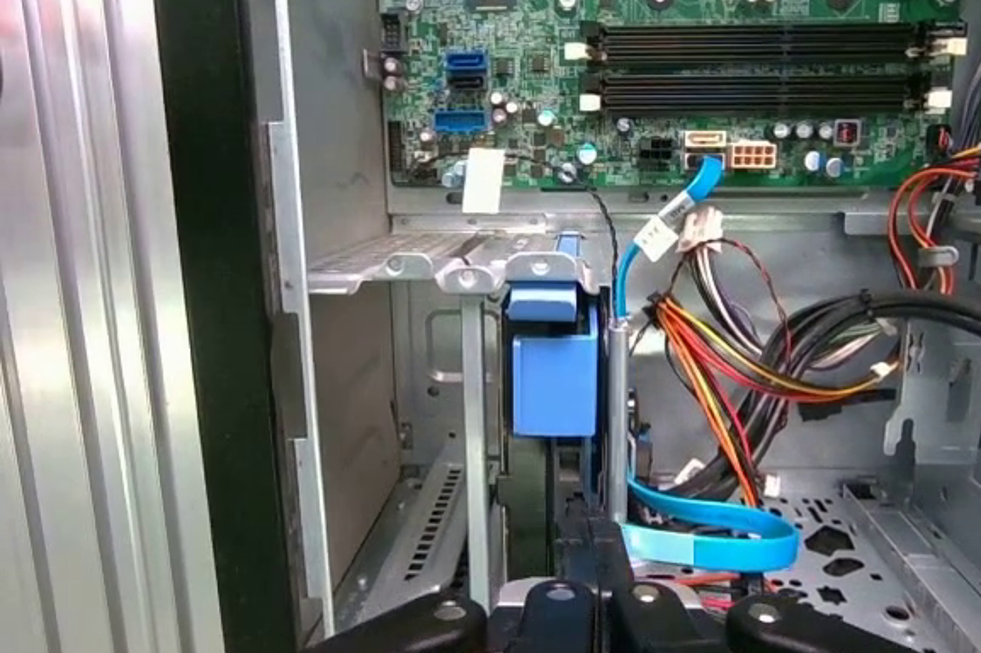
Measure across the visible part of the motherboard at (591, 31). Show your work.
True size ≈ 23.8 cm
Edge pixels: (383, 31), (963, 31)
Size in pixels = 963 - 383 = 580 px
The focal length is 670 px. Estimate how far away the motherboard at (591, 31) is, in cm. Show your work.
Distance from the camera = focal length × true size / size in pixels = 670 × 23.8 / 580 = 27.5 cm
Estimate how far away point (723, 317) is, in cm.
29.0
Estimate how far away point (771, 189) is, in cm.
30.1
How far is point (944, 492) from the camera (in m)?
0.299
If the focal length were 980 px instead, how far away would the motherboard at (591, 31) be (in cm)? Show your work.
Distance from the camera = focal length × true size / size in pixels = 980 × 23.8 / 580 = 40.2 cm
